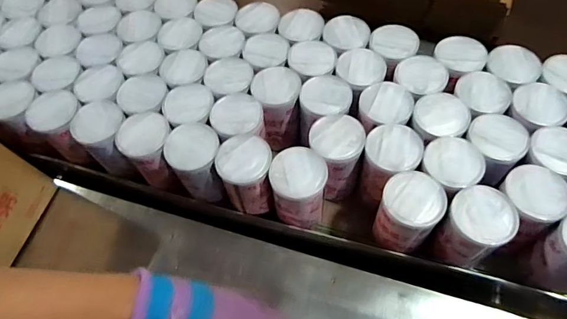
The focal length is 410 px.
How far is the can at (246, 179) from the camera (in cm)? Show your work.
Edges: (244, 134), (244, 213)
Physical size ≈ 9.6 cm
Size in pixels = 213 − 134 = 79 px
Depth = focal length × physical size / size in pixels = 410 × 9.6 / 79 = 49.8 cm
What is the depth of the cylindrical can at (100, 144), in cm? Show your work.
Edges: (102, 99), (120, 176)
Physical size ≈ 10.7 cm
Size in pixels = √((120 − 102)² + (176 − 99)²) = 79 px
Depth = focal length × physical size / size in pixels = 410 × 10.7 / 79 = 55.5 cm
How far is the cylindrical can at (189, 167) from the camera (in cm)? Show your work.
Edges: (196, 122), (197, 199)
Physical size ≈ 9.7 cm
Size in pixels = √((197 − 196)² + (199 − 122)²) = 77 px
Depth = focal length × physical size / size in pixels = 410 × 9.7 / 77 = 51.6 cm
